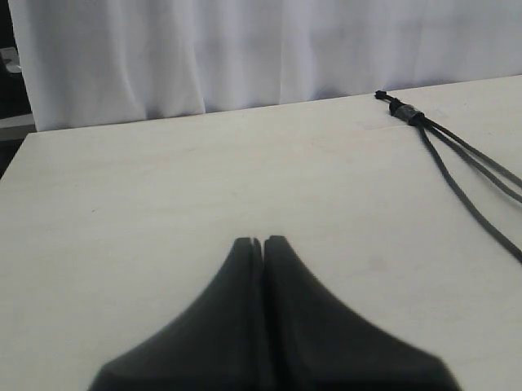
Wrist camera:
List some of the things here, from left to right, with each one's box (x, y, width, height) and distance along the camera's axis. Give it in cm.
1. white curtain: [10, 0, 512, 130]; 59.3 cm
2. black cable: [375, 91, 147, 173]; 60.1 cm

